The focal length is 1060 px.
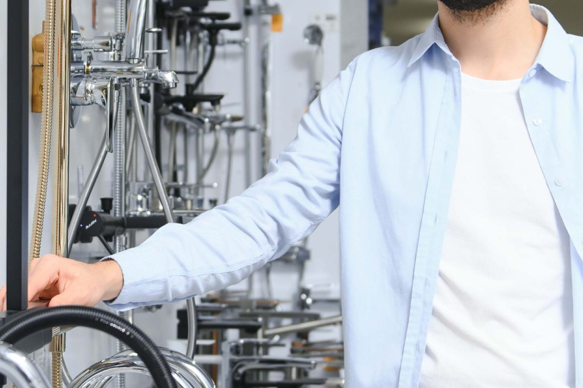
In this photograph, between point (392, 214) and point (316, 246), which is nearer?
point (392, 214)

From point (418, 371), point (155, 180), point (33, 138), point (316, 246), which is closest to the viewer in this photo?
point (418, 371)

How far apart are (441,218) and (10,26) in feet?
1.85

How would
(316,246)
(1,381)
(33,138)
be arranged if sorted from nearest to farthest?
(1,381)
(33,138)
(316,246)

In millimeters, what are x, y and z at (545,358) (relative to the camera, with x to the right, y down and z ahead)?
(296, 193, 1293)

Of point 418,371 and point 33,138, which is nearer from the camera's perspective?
point 418,371

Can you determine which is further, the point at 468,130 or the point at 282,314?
the point at 282,314

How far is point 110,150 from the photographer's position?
7.46ft

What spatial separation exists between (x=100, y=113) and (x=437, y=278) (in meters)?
1.21

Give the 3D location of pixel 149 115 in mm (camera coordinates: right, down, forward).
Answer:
(-372, -204, 2748)

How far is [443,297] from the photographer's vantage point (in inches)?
52.1

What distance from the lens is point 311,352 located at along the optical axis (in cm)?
312

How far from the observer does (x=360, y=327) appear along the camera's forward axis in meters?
1.36

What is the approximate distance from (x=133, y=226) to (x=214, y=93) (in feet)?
5.23

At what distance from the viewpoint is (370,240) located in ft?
4.53

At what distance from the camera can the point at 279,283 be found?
166 inches

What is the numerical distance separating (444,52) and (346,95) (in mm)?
150

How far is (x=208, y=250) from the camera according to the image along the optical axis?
1353 mm

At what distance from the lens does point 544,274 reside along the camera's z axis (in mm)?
1307

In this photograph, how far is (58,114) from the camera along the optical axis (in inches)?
61.0

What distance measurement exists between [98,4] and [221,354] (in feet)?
3.76

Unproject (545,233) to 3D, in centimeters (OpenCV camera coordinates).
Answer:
(30, 5, 131)

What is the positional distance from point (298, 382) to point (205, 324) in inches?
10.4
